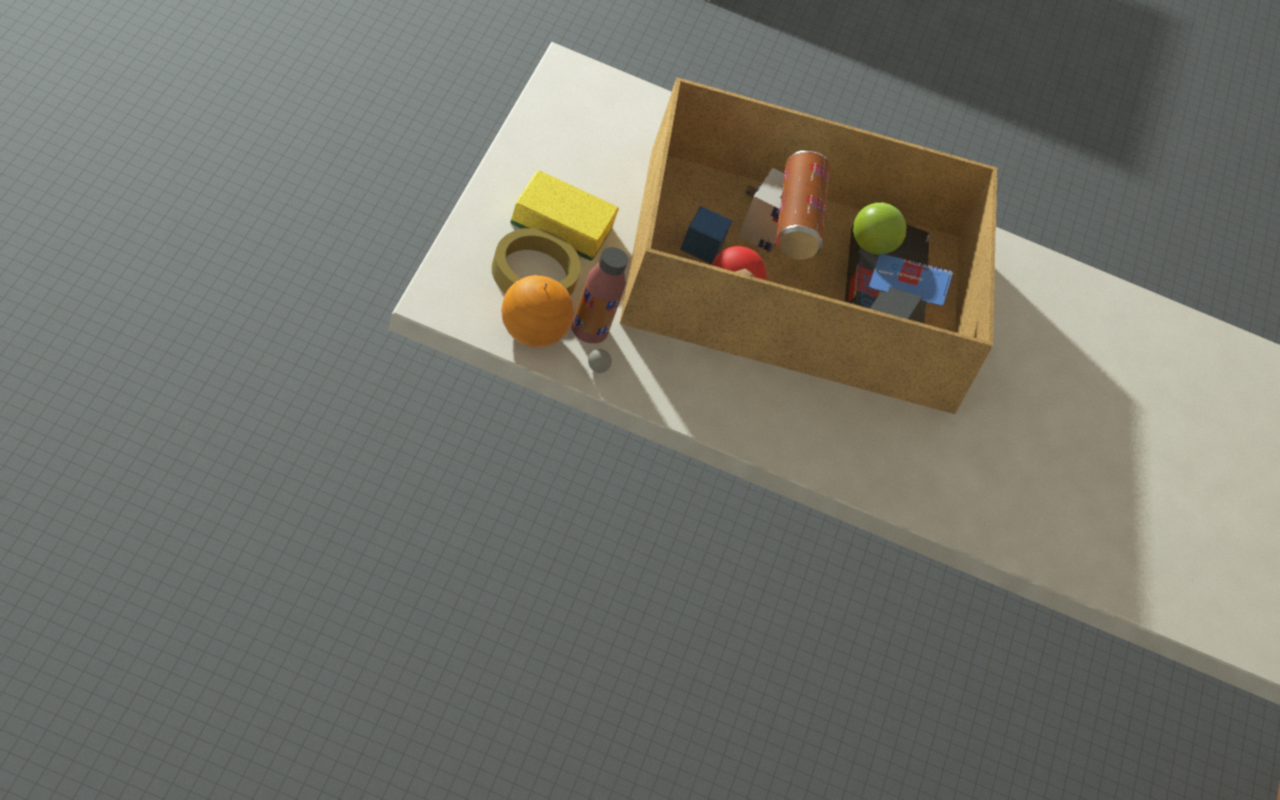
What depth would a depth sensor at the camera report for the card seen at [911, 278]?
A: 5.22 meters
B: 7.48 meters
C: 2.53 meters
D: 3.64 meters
C
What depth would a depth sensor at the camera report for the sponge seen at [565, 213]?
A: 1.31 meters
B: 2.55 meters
B
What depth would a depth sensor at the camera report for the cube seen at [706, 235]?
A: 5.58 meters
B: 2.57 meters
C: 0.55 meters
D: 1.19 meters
B
